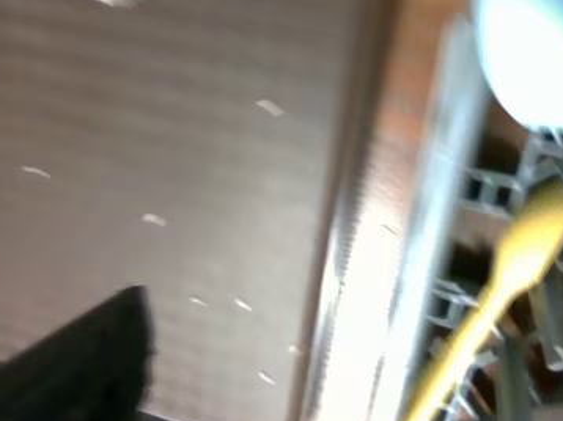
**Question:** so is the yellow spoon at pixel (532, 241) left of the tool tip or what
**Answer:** nope

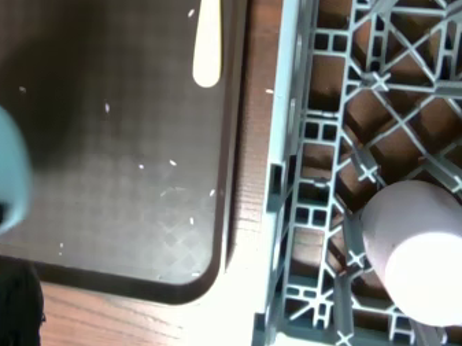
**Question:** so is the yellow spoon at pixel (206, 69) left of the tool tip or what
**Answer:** yep

